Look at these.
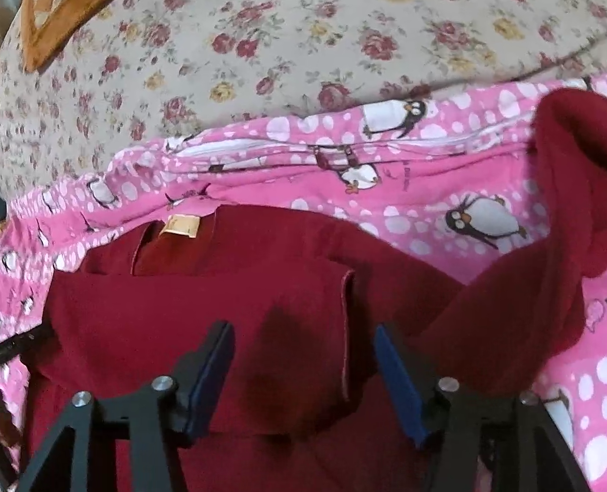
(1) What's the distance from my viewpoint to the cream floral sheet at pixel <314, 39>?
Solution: The camera depth at the cream floral sheet at pixel <314, 39> is 196 mm.
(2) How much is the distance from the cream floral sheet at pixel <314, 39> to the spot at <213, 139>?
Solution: Measured point to point, the cream floral sheet at pixel <314, 39> and the spot at <213, 139> are 121 mm apart.
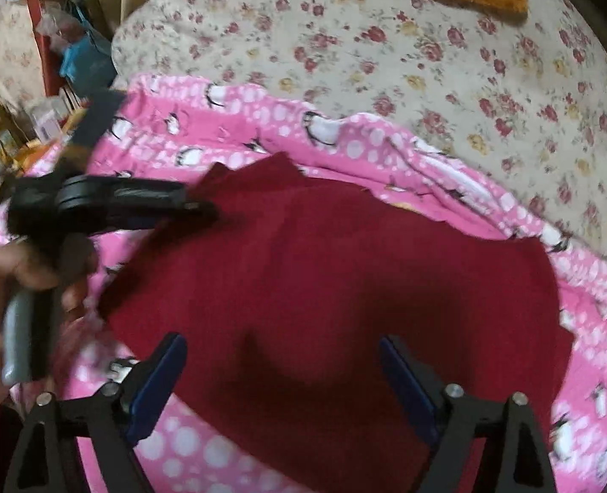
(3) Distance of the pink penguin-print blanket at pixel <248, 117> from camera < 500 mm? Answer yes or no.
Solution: yes
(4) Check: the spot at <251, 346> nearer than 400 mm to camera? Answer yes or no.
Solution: yes
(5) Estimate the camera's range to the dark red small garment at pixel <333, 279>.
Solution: The camera depth at the dark red small garment at pixel <333, 279> is 187 mm.
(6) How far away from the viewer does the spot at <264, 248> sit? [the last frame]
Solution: Looking through the camera, the spot at <264, 248> is about 202 mm away.
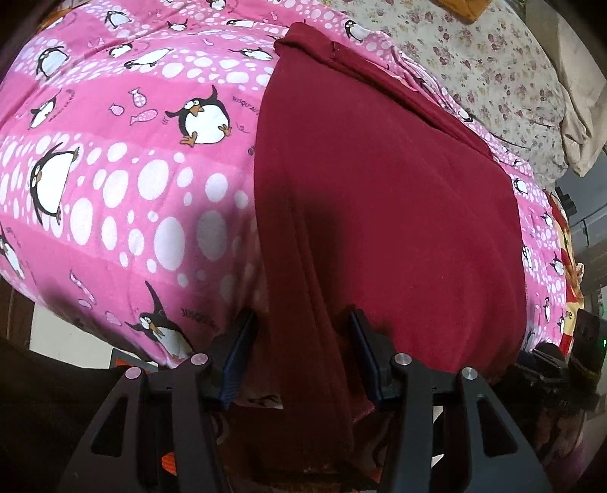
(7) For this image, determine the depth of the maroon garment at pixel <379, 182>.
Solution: In this image, the depth of the maroon garment at pixel <379, 182> is roughly 148 mm.
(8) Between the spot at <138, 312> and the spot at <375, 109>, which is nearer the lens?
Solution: Between the spot at <375, 109> and the spot at <138, 312>, the one more in the foreground is the spot at <138, 312>.
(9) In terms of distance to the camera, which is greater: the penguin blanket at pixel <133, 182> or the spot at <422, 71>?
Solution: Checking the penguin blanket at pixel <133, 182> against the spot at <422, 71>, the farther from the camera turns out to be the spot at <422, 71>.
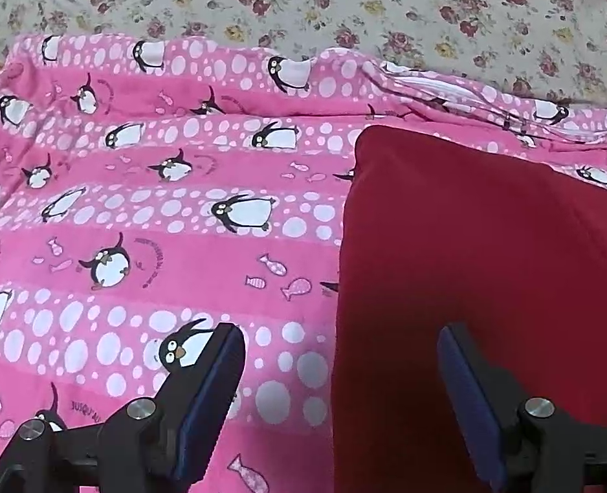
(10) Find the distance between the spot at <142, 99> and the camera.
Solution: The spot at <142, 99> lies at roughly 457 mm from the camera.
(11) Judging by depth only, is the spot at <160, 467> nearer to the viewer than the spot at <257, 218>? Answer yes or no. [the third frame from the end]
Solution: yes
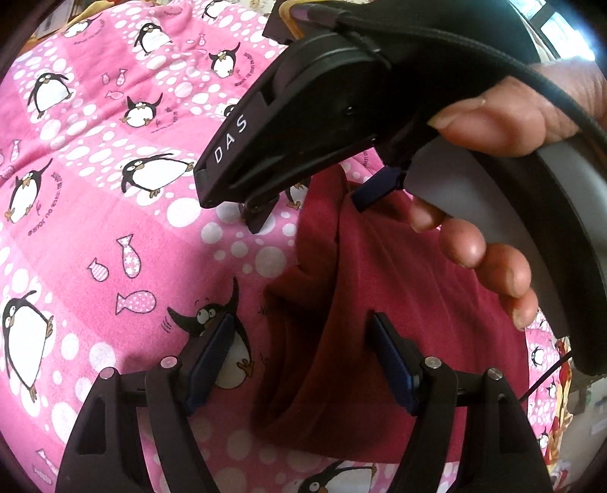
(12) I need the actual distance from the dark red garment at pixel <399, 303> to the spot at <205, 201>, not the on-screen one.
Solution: The straight-line distance between the dark red garment at pixel <399, 303> and the spot at <205, 201> is 121 mm.
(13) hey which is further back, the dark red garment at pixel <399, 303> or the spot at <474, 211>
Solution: As for the dark red garment at pixel <399, 303> and the spot at <474, 211>, the farther away is the dark red garment at pixel <399, 303>.
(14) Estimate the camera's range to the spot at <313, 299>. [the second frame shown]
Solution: The range from the camera to the spot at <313, 299> is 178 mm.
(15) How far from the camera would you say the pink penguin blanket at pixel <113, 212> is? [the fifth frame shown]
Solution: The distance between the camera and the pink penguin blanket at pixel <113, 212> comes out to 103 mm.
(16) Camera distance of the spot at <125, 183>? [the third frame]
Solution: The spot at <125, 183> has a depth from the camera of 95 mm.
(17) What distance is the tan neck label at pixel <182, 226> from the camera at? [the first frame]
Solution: The z-distance from the camera to the tan neck label at pixel <182, 226> is 242 mm.
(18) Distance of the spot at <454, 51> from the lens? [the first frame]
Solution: The distance between the camera and the spot at <454, 51> comes out to 164 mm.
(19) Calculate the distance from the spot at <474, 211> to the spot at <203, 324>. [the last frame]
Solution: Measured point to point, the spot at <474, 211> and the spot at <203, 324> are 124 mm apart.
